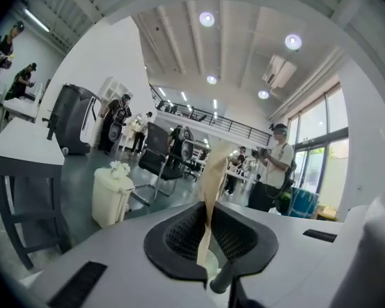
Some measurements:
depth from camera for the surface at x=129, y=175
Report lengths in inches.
~69.6 inches

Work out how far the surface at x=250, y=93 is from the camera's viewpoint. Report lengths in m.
~5.190 metres

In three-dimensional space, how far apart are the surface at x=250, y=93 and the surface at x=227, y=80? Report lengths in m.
~1.549 metres

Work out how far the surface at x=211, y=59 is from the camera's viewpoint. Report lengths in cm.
~429.7 centimetres

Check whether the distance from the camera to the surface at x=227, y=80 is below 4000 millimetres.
nope

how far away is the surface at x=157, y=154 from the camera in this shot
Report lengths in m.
~1.215 metres

